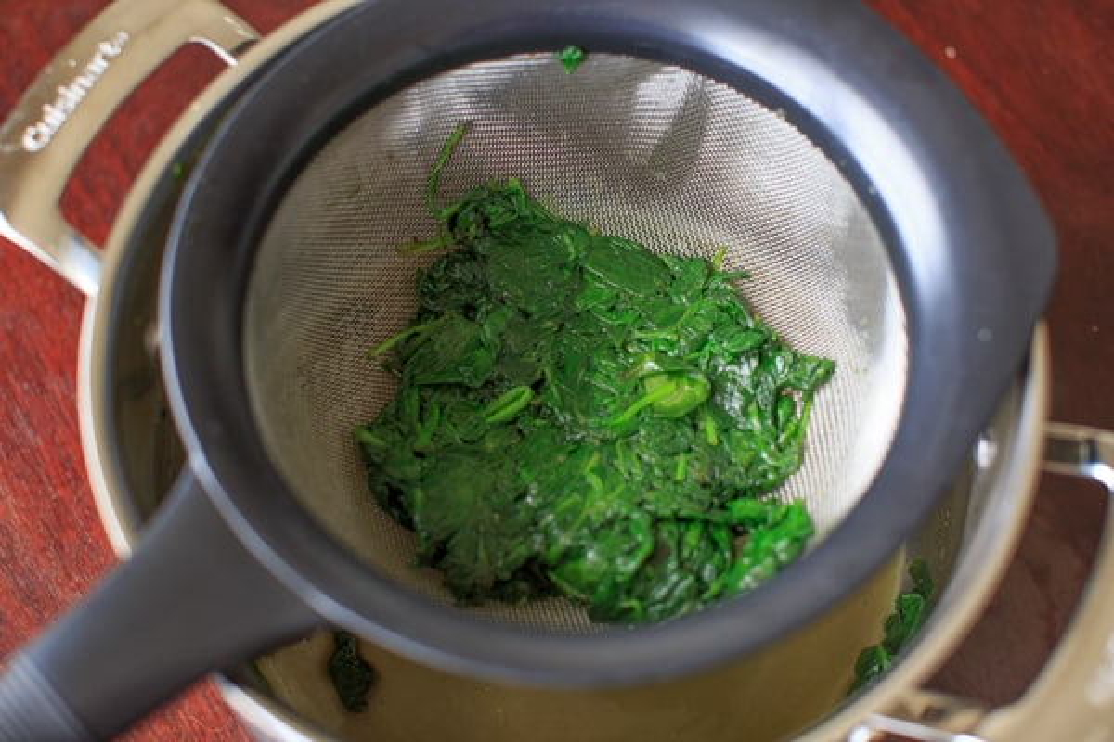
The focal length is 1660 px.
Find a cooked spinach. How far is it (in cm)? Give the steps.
Location: (585, 416)
Edge pixels: (407, 249), (793, 557)
Apparent size = sqrt((793 - 407)^2 + (557 - 249)^2) = 494 px
True size: about 12.5 cm
Depth = focal length * true size / apparent size = 1660 * 12.5 / 494 = 42.0 cm
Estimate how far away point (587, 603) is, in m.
0.409
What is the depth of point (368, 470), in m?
0.417
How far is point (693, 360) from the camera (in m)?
0.429
